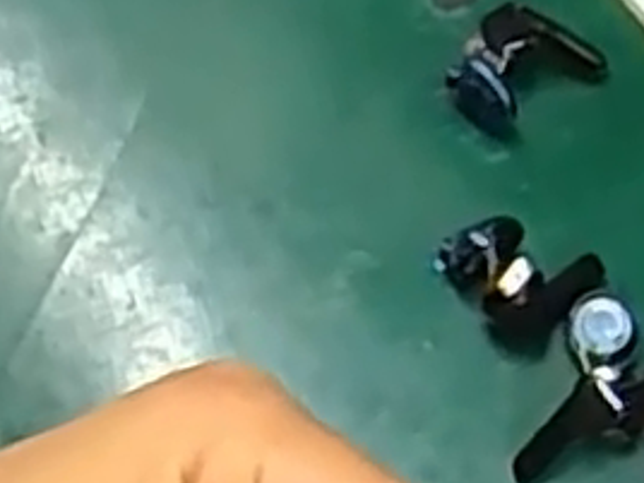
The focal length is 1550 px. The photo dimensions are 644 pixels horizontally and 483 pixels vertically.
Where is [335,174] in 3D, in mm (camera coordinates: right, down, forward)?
(3, -16, 362)

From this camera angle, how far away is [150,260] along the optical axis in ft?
1.165

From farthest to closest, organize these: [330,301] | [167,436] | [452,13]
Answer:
[452,13] → [330,301] → [167,436]

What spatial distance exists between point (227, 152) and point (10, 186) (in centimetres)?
4.9

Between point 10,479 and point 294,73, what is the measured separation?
0.159 meters

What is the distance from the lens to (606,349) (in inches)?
13.08

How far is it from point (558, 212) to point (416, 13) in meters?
0.066

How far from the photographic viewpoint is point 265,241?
1.163ft

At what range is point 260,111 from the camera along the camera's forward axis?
372 millimetres

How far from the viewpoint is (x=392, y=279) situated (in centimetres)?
34.9

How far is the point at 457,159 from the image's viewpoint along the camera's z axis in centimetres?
36.5

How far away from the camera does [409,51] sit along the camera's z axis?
37.6cm

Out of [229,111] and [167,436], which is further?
[229,111]

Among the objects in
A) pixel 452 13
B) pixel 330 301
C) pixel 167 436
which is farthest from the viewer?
pixel 452 13

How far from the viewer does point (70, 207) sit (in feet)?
1.190

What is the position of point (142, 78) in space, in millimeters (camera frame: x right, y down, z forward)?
(-42, -39, 378)

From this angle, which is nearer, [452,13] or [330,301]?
[330,301]

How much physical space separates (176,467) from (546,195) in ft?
0.484

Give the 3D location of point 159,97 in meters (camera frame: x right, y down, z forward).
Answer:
(-0.038, -0.034, 0.376)

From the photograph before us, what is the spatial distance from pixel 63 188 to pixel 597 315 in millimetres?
126

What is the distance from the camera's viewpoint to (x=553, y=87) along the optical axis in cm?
36.9

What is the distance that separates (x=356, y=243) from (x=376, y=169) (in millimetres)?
20
